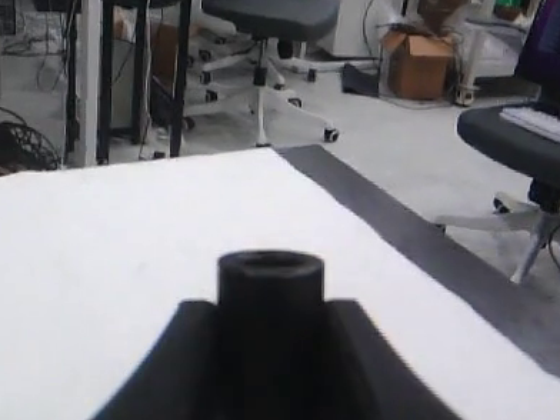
**Seen from the camera, which is farther off, the spot at (72, 310) or the spot at (413, 169)?**
The spot at (413, 169)

**Seen from the camera, which is farther off, the spot at (143, 145) or the spot at (483, 326)?**
The spot at (143, 145)

**Seen from the camera, which is farther off, the spot at (526, 213) or the spot at (410, 182)?**
The spot at (410, 182)

**What's the range from the camera to the spot at (170, 147)? (in feet) Round it.**
Approx. 8 feet

**Say how far the spot at (72, 310) is from the spot at (413, 169). (in feet) Round it.**
Approx. 7 feet

